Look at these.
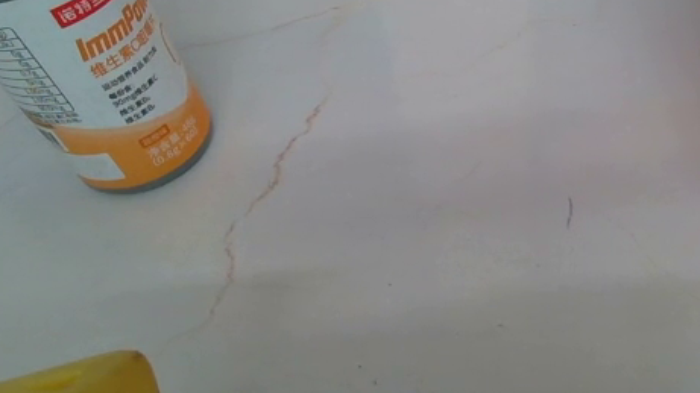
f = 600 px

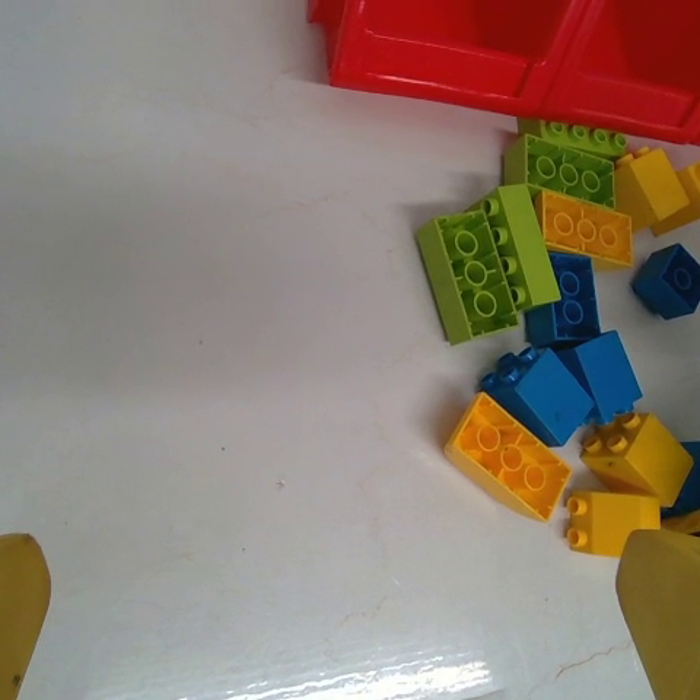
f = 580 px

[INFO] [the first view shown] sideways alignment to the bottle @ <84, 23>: left by 10.7 cm
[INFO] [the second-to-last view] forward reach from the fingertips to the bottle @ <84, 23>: 10.4 cm
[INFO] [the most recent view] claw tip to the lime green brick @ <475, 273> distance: 22.6 cm
